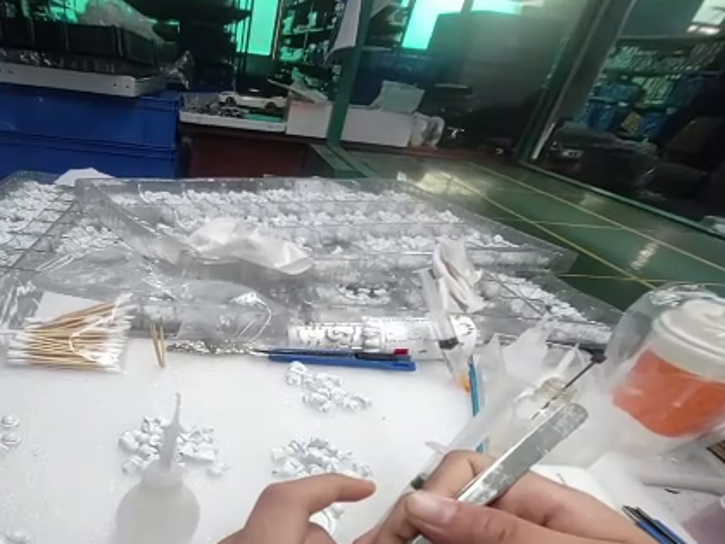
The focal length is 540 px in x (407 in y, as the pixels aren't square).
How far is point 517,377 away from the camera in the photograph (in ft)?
1.213

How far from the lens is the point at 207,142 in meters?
1.832

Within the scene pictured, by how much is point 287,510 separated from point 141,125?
5.704ft

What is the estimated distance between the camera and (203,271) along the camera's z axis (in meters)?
0.429

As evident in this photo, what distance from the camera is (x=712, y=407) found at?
0.341 m

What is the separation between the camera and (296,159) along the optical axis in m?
1.933

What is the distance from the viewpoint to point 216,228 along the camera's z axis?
50.0 centimetres

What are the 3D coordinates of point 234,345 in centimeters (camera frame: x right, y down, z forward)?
(-9.5, 7.0, 39.4)

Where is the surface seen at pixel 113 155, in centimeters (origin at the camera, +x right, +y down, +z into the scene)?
(-71.8, -43.8, 161.7)

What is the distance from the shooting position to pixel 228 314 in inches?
15.48

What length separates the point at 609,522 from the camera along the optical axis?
16.2cm

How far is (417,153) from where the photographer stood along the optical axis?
6.490ft

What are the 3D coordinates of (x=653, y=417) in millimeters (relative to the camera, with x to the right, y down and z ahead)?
(177, 120, 354)

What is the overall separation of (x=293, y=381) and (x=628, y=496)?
21.9 centimetres
